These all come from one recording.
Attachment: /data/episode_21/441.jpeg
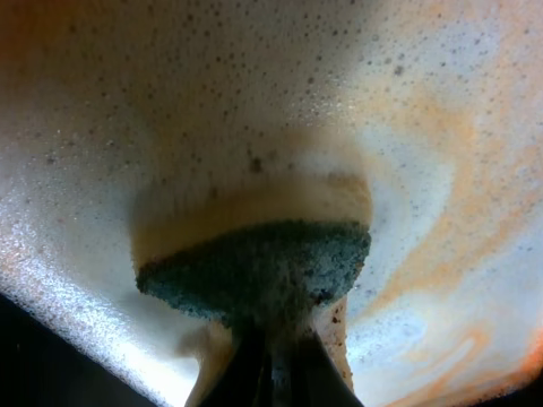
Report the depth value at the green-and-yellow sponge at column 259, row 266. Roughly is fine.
0.09 m
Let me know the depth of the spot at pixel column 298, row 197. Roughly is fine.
0.08 m
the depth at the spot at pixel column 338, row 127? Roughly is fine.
0.08 m
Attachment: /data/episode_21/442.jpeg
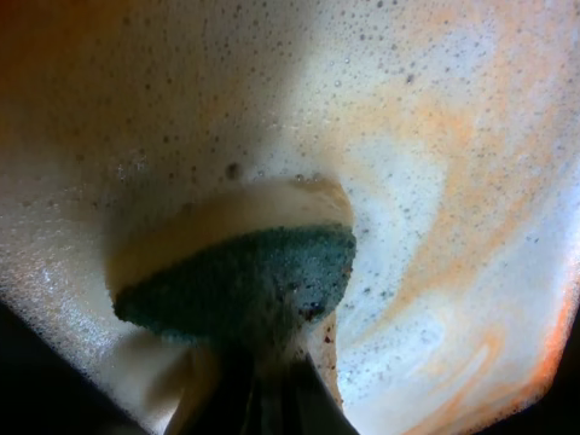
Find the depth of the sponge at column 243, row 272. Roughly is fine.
0.08 m
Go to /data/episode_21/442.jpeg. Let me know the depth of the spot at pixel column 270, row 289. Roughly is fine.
0.09 m
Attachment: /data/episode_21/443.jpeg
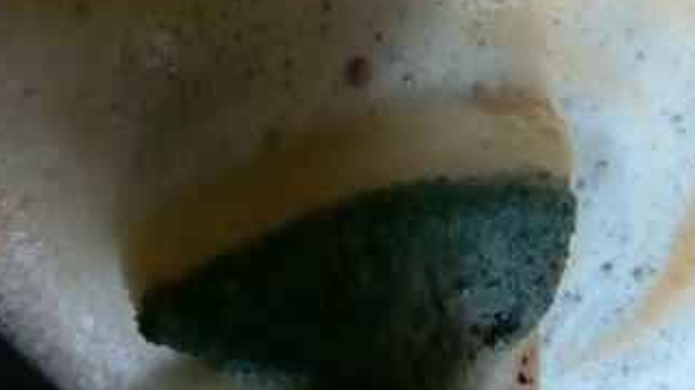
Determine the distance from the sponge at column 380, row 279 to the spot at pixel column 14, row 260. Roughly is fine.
0.04 m
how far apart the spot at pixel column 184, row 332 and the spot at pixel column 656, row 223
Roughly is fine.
0.08 m
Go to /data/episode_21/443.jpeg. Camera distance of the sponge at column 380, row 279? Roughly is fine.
0.09 m
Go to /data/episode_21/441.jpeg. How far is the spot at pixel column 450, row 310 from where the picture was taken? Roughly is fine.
0.14 m
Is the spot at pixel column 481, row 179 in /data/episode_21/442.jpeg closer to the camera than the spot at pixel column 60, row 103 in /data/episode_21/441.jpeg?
no
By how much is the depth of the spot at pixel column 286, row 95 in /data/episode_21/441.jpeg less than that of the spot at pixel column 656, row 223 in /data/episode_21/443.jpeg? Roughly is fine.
0.04 m
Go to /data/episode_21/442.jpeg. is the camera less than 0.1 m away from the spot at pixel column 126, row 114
yes
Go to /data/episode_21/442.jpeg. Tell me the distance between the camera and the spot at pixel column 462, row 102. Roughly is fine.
0.10 m
